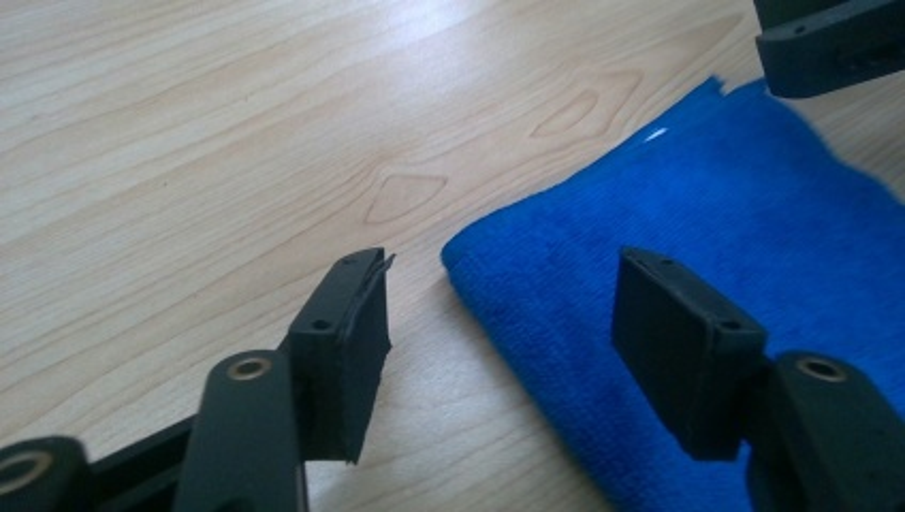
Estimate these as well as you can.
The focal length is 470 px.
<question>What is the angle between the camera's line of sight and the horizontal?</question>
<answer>62 degrees</answer>
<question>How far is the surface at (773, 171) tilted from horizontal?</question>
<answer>4 degrees</answer>
